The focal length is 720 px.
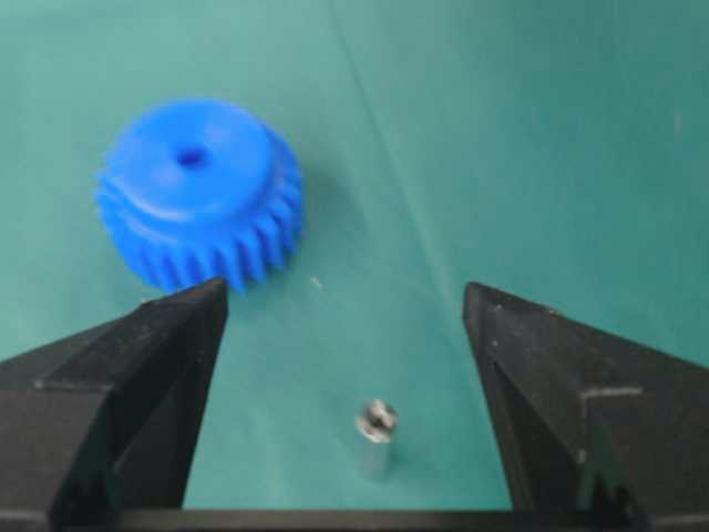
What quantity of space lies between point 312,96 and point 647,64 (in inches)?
6.74

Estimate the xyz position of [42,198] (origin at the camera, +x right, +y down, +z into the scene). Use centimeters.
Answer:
(-13.6, -3.4, 31.8)

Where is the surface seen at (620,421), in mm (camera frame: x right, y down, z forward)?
(34, 18, 90)

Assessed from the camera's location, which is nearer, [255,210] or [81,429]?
[81,429]

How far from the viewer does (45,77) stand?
36.0cm

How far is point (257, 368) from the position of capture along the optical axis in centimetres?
27.5

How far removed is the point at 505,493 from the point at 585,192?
143mm

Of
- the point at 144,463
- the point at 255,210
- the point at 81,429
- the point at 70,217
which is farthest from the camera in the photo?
the point at 70,217

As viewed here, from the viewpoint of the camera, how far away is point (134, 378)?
0.102 m

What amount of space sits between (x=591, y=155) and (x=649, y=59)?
7.8cm

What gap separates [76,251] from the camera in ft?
0.996

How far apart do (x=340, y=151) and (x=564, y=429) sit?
242 mm

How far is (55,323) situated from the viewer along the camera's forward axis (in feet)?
0.935

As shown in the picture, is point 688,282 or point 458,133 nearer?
point 688,282

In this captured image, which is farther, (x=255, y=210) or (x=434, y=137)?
(x=434, y=137)

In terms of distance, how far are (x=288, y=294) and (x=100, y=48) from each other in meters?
0.181

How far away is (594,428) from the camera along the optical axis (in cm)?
9.6

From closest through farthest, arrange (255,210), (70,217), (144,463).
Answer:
(144,463)
(255,210)
(70,217)

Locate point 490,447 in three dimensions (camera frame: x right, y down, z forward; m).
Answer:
(0.051, 0.062, 0.260)

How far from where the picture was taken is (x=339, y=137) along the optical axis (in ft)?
1.111

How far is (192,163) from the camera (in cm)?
28.0

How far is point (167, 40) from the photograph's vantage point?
0.375 meters

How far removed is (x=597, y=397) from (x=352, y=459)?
0.563 ft
